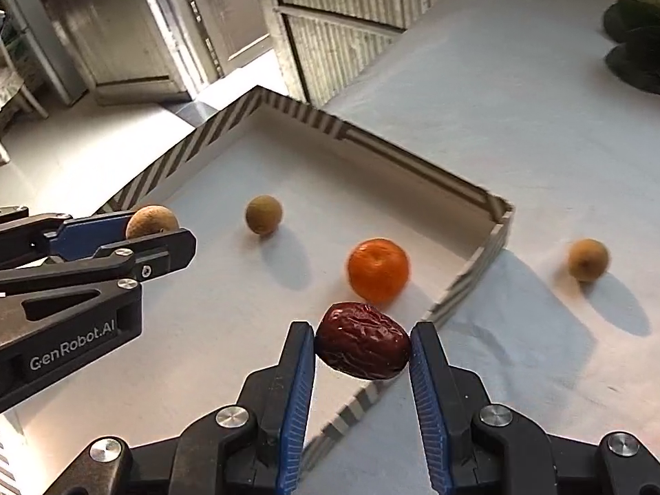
Prompt: If someone wrongly assumed the small orange at (x=378, y=269) and the red date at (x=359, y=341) were equally far from the camera, would they underestimate or overestimate how big the red date is compared with the small orange at (x=378, y=269)? Answer in JSON.
Response: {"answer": "overestimate"}

Prompt: If the camera faces along -z, as in OpenGL, which would have the smaller z coordinate, the small orange at (x=378, y=269) or the red date? Answer in JSON.
Response: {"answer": "the small orange"}

